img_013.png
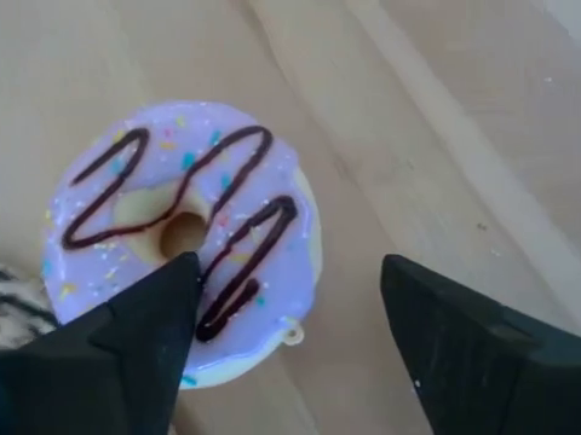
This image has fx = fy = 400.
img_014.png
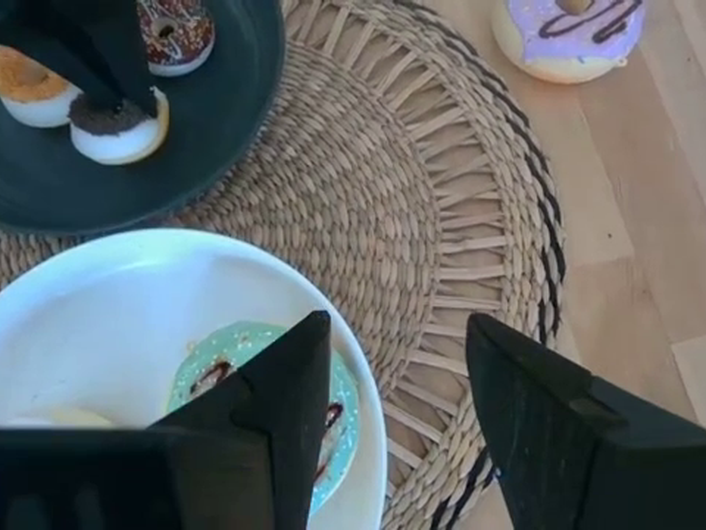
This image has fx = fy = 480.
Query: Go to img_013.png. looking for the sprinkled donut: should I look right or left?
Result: left
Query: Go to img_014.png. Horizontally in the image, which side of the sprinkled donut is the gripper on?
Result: left
